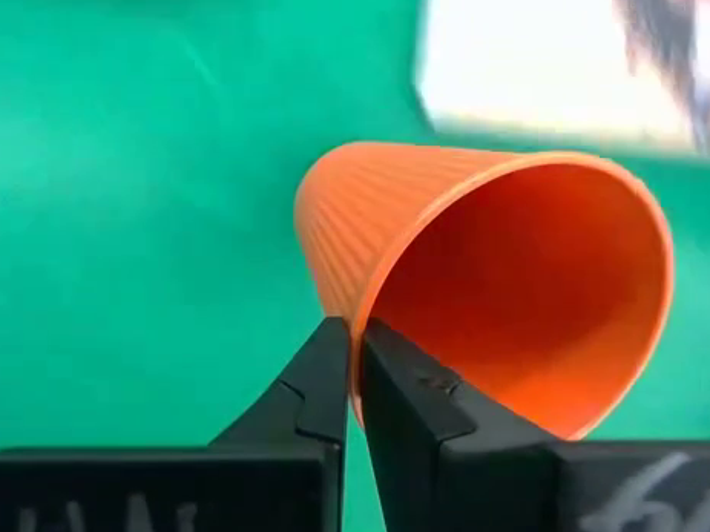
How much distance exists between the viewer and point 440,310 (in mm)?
173

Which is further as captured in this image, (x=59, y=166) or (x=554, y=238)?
(x=59, y=166)

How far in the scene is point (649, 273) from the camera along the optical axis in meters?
0.125

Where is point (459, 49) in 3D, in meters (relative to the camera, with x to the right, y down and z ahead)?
(0.047, -0.098, 0.230)

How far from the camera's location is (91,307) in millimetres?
238

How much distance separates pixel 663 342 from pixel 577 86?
0.146 metres

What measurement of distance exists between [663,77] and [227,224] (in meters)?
0.217

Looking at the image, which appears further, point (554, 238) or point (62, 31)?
point (62, 31)

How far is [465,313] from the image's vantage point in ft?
0.549

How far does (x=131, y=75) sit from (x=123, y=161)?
38 millimetres

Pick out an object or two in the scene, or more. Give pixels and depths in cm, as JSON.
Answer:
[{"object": "cup", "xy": [500, 285], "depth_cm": 16.2}]

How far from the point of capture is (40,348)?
0.240 metres

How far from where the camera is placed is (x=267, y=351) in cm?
25.5

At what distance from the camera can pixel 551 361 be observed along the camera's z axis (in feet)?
0.466

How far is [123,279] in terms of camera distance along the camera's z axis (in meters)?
0.236

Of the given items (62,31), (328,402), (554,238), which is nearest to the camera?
(328,402)

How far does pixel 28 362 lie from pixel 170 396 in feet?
0.242

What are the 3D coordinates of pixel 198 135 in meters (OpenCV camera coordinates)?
(-0.072, -0.060, 0.225)
